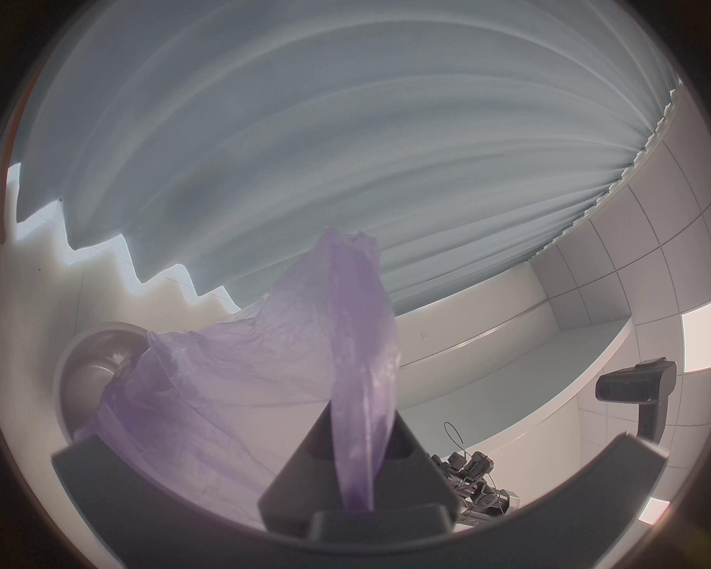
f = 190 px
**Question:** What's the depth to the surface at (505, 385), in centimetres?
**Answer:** The camera is 170.3 cm from the surface at (505, 385).

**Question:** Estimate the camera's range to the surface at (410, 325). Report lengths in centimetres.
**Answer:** Its depth is about 220.3 cm.

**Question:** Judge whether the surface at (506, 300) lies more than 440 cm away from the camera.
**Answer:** nope

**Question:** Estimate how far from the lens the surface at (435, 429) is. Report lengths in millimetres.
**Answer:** The depth is 1678 mm.

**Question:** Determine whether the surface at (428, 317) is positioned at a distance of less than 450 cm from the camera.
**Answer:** yep

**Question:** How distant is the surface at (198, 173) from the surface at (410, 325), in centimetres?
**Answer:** ~226.3 cm

